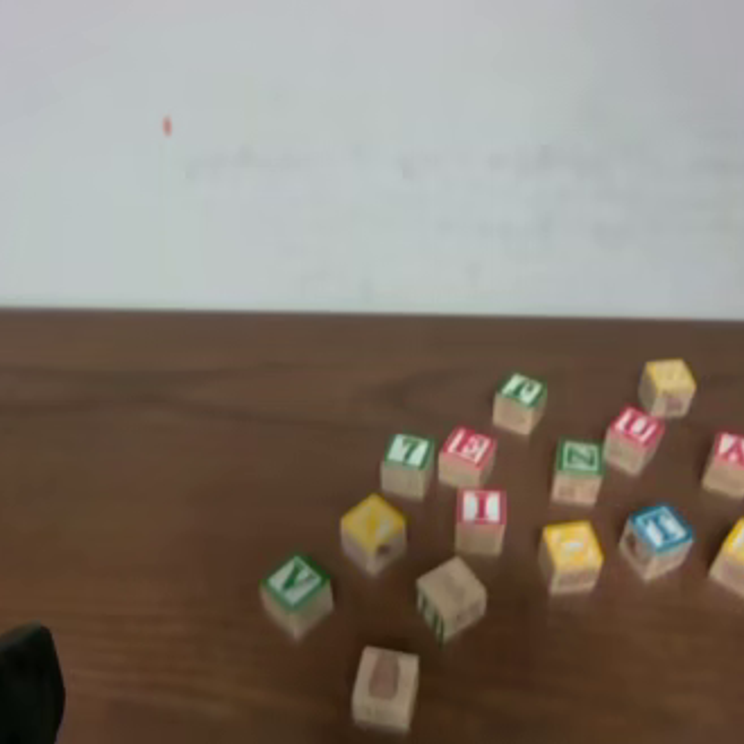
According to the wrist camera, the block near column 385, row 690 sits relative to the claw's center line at 0.227 m down.
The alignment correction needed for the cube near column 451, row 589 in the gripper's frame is 0.025 m to the right and 0.206 m down.
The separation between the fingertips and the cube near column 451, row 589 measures 0.334 m.
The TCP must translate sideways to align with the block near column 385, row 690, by 0.011 m to the left.
